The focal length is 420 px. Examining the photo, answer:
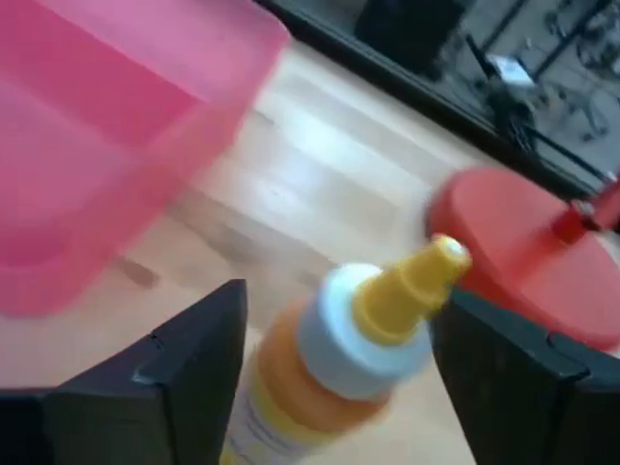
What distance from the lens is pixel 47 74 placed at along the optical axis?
0.23 metres

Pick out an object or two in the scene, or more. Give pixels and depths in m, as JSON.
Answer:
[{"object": "bottle", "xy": [333, 349], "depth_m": 0.088}]

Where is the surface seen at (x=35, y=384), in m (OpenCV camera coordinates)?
(-0.093, 0.051, 0.139)

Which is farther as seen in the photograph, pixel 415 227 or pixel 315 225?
pixel 415 227

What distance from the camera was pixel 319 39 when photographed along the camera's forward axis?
36.8cm

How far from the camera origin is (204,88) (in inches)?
10.82

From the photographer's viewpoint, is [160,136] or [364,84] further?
[364,84]

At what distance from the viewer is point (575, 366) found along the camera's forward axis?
2.58 inches

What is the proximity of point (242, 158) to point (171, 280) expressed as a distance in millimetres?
96

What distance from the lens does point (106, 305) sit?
16.5 centimetres

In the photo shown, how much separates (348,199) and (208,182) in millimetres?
87

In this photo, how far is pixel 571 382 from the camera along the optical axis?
0.202 feet

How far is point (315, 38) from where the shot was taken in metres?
0.37

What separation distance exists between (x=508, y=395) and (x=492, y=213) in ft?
0.72

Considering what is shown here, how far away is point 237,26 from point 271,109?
0.06 metres

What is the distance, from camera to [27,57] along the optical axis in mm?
231

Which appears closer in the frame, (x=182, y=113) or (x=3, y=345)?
(x=3, y=345)

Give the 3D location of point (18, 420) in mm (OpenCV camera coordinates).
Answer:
(-24, 15, 34)
